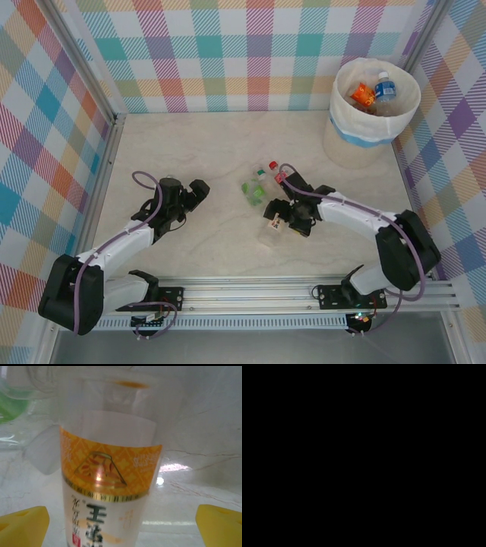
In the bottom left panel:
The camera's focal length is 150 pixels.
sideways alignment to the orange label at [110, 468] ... 0.2 inches left
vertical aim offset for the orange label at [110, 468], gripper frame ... 1.7 inches up
